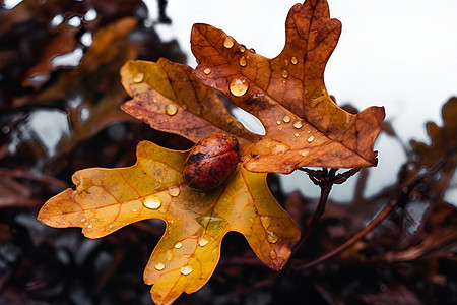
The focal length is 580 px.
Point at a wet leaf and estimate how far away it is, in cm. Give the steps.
Pixel: (177, 102)
Edges: (121, 72), (253, 139)
Size in pixels = √((253 − 121)² + (139 − 72)²) = 148 px
Physical size ≈ 4.4 cm
Distance from the camera = focal length × physical size / size in pixels = 580 × 4.4 / 148 = 17.2 cm
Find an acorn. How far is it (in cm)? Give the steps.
Pixel: (211, 162)
Edges: (188, 185), (235, 137)
Size in pixels = √((235 − 188)² + (185 − 137)²) = 67 px
Physical size ≈ 1.9 cm
Distance from the camera = focal length × physical size / size in pixels = 580 × 1.9 / 67 = 16.4 cm
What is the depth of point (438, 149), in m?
0.221
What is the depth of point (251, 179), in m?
0.174
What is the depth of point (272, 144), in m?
0.166
